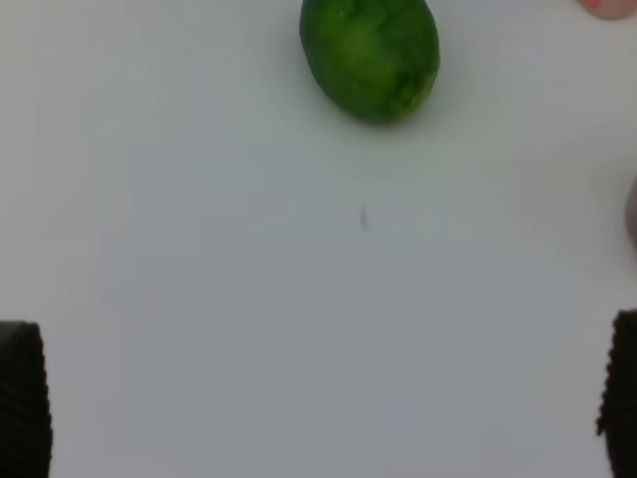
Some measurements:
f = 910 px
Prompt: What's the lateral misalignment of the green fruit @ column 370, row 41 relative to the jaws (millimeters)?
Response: right 31 millimeters

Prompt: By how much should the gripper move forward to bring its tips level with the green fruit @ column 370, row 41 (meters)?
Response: 0.300 meters

